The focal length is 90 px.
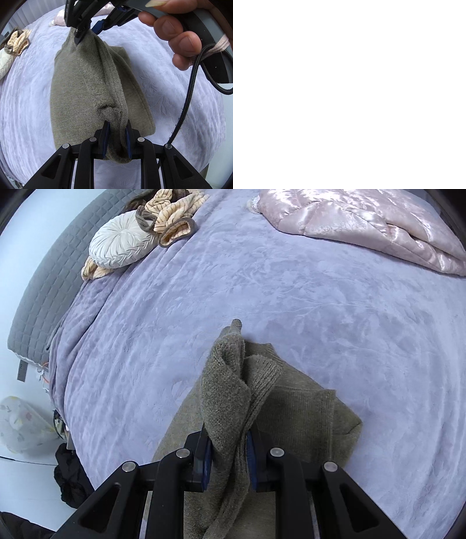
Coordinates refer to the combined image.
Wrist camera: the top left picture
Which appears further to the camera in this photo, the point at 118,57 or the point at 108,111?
the point at 118,57

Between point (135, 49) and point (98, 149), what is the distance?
11.92 inches

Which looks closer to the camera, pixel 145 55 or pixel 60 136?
pixel 60 136

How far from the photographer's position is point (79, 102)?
0.14 meters

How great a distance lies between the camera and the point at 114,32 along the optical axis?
290 mm

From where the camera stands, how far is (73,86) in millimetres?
150

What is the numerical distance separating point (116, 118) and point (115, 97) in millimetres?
28

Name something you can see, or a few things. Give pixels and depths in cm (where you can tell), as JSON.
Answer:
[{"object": "black cable", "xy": [187, 93]}, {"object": "olive-green knitted garment", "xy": [87, 87]}, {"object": "lavender bedspread", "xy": [167, 87], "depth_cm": 23.0}]

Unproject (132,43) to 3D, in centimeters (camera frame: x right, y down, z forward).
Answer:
(5.6, -20.3, 27.6)

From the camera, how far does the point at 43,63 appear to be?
0.872 ft

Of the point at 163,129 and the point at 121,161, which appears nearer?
the point at 121,161

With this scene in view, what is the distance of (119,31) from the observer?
0.957 feet

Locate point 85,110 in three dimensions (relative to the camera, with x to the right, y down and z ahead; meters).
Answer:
(-0.049, 0.018, 0.132)

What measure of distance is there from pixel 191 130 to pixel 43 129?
46.4 cm

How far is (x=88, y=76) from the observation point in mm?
126

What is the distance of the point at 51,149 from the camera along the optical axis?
180 mm

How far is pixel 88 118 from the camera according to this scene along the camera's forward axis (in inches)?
5.02

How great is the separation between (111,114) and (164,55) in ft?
0.98
